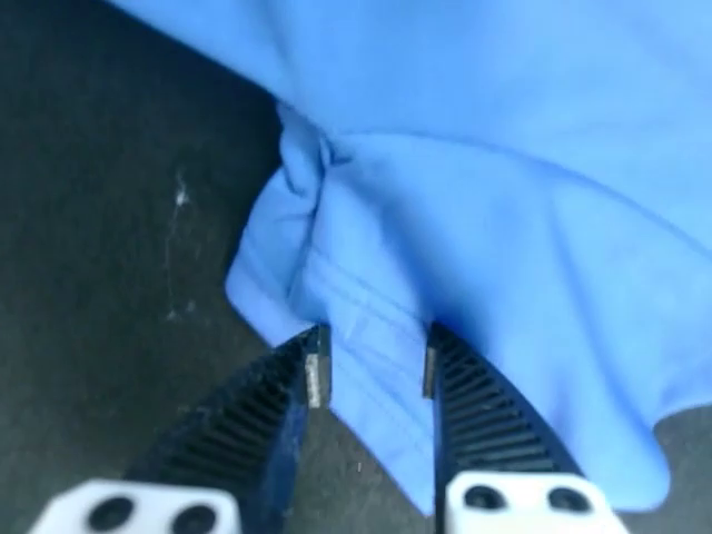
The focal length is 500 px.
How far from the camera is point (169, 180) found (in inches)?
4.90

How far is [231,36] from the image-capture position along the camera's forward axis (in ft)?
0.354

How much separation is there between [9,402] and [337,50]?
143mm

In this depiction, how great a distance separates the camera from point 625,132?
0.386 feet

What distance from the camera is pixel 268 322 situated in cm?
13.7

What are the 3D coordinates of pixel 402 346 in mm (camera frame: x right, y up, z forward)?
(9, -22, 137)

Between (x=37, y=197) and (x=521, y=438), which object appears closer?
(x=521, y=438)

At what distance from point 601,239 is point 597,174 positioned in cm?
1.7

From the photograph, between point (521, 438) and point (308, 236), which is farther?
point (308, 236)

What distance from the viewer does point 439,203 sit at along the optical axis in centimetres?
12.1

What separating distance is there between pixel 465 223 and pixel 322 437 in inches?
3.28

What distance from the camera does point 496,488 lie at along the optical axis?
7.8 centimetres

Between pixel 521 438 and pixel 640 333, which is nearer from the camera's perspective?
pixel 521 438

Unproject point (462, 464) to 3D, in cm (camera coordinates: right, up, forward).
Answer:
(1.6, -3.4, 8.6)

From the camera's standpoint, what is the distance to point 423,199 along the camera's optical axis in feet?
0.397

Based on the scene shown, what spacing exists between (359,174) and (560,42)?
0.052 meters

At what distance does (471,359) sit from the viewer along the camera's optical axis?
11.5 centimetres

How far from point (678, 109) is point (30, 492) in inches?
8.85

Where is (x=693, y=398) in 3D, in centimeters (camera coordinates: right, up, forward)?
(9.5, -3.8, 14.6)

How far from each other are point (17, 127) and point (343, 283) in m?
0.086

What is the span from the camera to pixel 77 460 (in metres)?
0.163
